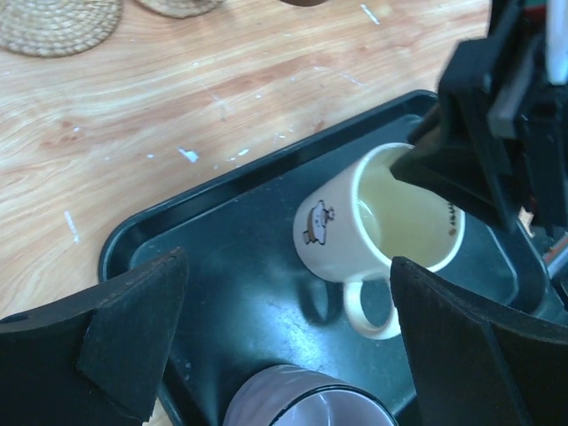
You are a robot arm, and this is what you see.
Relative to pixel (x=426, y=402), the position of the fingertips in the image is higher.
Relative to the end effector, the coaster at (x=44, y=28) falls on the left.
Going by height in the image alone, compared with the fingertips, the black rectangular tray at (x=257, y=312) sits lower.
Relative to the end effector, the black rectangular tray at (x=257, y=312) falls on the left.
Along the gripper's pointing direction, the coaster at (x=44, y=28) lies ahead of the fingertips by 17.0 cm.
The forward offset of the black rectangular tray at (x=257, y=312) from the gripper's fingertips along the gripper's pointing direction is 2.7 cm.
